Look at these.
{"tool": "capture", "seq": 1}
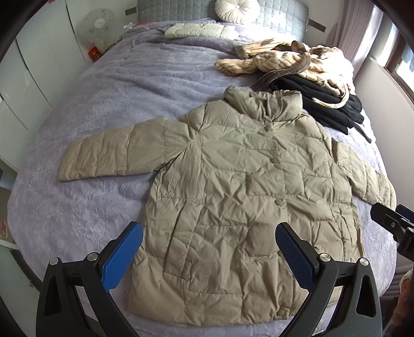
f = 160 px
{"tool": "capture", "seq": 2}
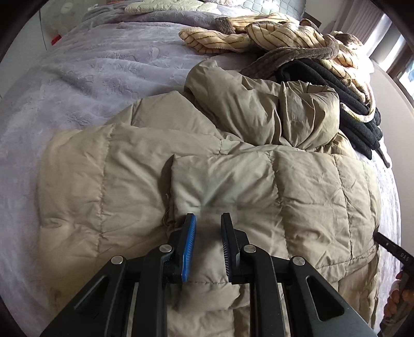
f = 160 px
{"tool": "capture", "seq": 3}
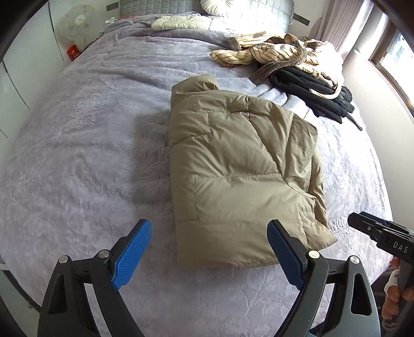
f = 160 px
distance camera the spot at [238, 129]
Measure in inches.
approximately 10 inches
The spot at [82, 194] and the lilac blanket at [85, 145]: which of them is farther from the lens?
the lilac blanket at [85, 145]
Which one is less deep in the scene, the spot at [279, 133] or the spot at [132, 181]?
the spot at [279, 133]
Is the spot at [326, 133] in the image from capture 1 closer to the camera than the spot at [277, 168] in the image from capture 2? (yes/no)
no
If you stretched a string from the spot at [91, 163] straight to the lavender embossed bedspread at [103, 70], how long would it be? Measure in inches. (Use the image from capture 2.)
approximately 10 inches
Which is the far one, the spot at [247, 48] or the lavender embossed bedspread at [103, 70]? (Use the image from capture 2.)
the spot at [247, 48]
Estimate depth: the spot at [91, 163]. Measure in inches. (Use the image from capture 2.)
approximately 4 inches
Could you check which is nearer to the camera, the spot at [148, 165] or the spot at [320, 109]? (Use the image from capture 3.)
the spot at [148, 165]
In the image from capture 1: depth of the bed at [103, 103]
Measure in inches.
approximately 20 inches
